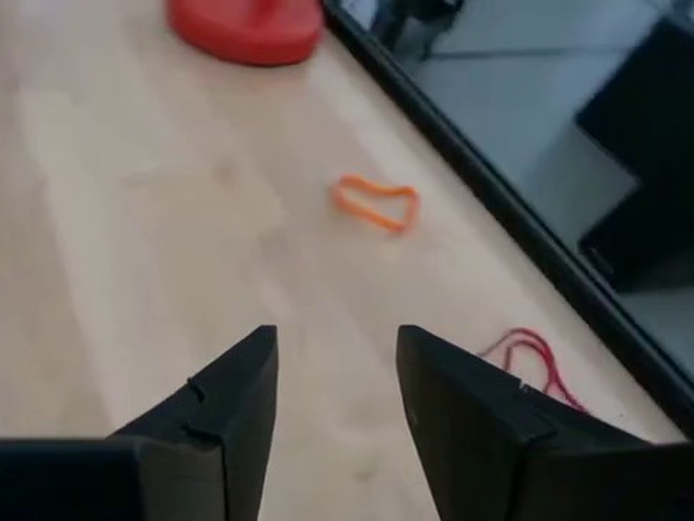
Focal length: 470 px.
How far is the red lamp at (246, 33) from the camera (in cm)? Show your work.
Actual span ≈ 12.9 cm
Edges: (177, 33), (321, 33)
Apparent span = 321 − 177 = 144 px
Distance from the camera = focal length × actual span ÷ apparent span = 470 × 12.9 ÷ 144 = 42.1 cm
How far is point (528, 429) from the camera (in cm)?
6.0
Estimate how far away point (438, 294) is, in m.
0.300
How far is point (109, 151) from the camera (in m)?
0.305
